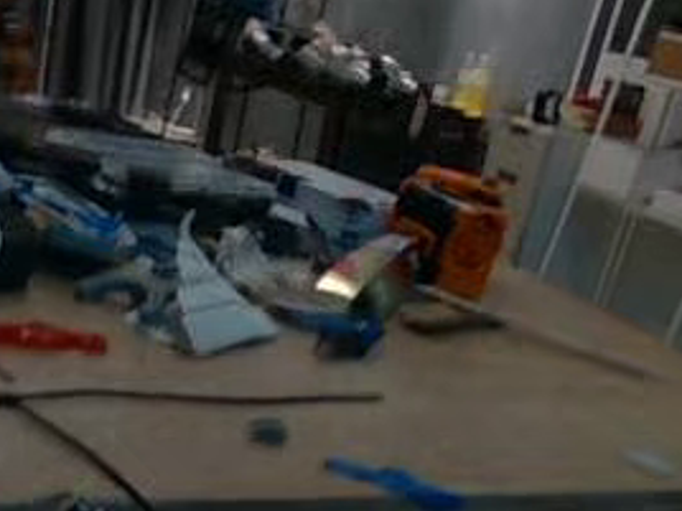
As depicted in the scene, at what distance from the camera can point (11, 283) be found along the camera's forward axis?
56.0 cm

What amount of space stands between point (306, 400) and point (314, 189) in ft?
1.11

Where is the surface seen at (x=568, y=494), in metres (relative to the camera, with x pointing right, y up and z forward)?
(0.105, -0.110, 0.467)

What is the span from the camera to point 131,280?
0.60 m

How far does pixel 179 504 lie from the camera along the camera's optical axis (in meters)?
0.38

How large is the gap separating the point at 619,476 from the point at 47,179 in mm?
405

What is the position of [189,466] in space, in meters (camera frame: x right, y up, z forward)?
(-0.061, -0.085, 0.406)

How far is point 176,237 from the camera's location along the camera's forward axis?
2.300ft

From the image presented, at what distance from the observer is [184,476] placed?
0.40m

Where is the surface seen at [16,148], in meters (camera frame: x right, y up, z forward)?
(-0.210, 0.068, 0.678)

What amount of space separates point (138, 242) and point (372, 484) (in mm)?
290

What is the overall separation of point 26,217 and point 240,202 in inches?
8.54

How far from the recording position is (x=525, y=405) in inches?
22.48

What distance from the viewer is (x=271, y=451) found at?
1.431ft

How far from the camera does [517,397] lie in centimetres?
58.2

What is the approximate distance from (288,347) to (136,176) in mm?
219

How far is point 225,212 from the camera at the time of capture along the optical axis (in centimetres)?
77.2

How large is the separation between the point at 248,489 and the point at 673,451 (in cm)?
26.5
